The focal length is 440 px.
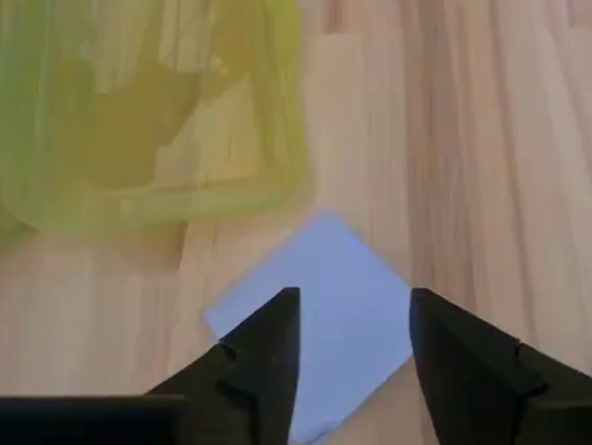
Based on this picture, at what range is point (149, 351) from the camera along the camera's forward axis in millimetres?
206

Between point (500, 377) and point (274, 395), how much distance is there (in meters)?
0.035

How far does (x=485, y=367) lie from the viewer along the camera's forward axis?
0.218 ft

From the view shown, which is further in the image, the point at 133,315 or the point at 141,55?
the point at 141,55

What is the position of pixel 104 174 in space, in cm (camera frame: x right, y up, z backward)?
(-10.1, 2.5, -23.5)

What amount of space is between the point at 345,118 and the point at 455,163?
6.1 centimetres

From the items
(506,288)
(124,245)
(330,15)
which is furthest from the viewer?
(330,15)

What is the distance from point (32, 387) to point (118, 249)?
2.91 inches

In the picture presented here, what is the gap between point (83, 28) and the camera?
0.272 metres

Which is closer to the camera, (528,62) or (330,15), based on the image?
(528,62)

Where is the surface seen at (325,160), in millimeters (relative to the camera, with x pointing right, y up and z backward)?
(15, 31, -224)

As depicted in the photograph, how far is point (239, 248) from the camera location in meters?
0.214

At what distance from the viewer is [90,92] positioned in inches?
10.04

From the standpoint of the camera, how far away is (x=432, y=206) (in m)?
0.209

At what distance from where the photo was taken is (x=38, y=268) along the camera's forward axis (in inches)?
8.77

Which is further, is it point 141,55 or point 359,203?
point 141,55

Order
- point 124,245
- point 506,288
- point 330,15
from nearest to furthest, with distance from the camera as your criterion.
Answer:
point 506,288 < point 124,245 < point 330,15

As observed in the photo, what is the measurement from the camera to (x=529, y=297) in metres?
0.190

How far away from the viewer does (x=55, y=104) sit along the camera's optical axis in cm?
24.5

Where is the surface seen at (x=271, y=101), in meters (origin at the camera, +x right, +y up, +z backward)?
(-0.013, 0.065, -0.239)

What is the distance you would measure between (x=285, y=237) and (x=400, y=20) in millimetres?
142

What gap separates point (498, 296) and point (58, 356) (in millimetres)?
206

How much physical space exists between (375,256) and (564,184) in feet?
0.323
